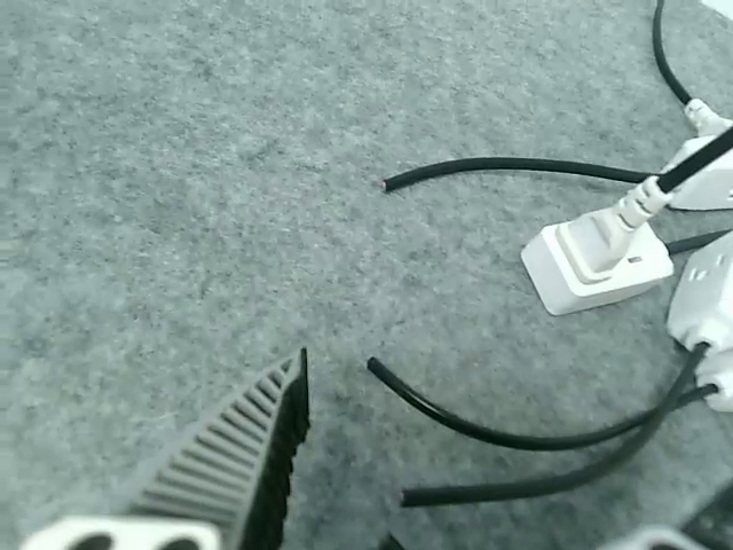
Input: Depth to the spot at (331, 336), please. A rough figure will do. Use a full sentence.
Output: The z-distance from the camera to the spot at (331, 336) is 0.17 m.
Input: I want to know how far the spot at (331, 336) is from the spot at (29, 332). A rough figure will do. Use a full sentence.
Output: The distance of the spot at (331, 336) from the spot at (29, 332) is about 0.09 m.
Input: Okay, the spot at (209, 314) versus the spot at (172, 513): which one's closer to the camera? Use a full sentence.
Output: Comparing how far the spot at (209, 314) and the spot at (172, 513) are from the camera, the nearer is the spot at (172, 513).
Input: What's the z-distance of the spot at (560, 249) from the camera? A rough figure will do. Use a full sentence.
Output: The picture puts the spot at (560, 249) at a depth of 0.18 m.
